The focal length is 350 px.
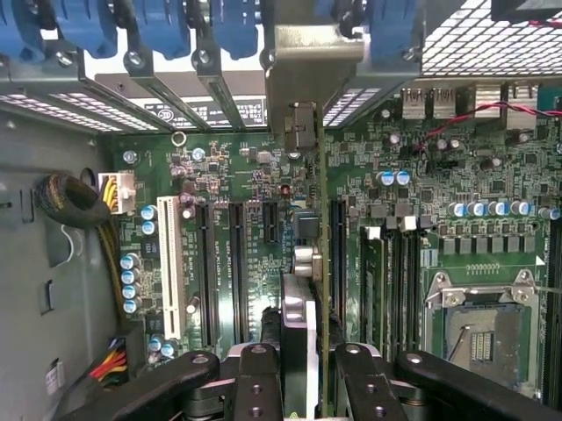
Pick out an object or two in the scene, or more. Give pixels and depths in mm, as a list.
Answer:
- gpu [300, 316]: 117 mm
- processor socket [479, 324]: 222 mm
- motherboard [219, 176]: 212 mm

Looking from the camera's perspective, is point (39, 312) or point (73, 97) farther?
point (39, 312)

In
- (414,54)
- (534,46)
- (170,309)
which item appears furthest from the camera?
(170,309)

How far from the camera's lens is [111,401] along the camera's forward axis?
0.079 metres

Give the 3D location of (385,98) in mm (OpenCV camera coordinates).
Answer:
(41, -46, 135)

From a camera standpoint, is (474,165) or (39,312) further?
(474,165)

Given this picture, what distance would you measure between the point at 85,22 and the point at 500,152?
0.228 metres

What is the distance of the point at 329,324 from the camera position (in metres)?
0.130

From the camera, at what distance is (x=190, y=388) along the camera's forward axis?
3.53 inches

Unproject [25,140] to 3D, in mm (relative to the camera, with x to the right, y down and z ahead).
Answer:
(-108, -31, 145)

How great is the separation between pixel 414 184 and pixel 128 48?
0.575ft

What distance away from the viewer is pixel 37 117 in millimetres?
143

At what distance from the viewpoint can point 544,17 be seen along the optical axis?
8.6 cm

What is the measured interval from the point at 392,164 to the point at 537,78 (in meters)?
0.083

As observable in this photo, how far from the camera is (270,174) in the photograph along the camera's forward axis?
0.698ft

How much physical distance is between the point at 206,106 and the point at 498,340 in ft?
0.751

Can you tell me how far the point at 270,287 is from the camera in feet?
0.714

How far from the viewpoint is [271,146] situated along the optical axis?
211 mm
